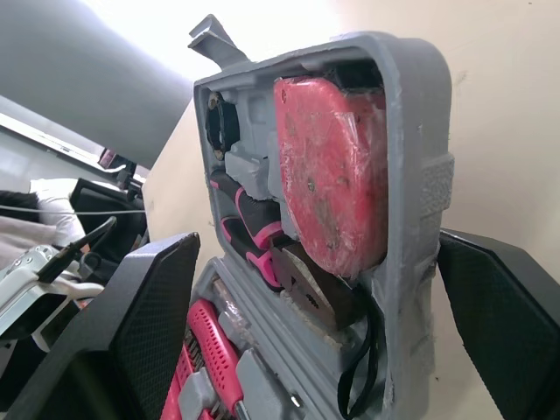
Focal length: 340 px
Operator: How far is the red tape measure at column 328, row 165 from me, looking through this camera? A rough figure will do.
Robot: ~0.09 m
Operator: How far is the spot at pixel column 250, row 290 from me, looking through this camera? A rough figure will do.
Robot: ~0.21 m
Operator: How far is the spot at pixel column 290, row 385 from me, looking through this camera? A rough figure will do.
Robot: ~0.16 m
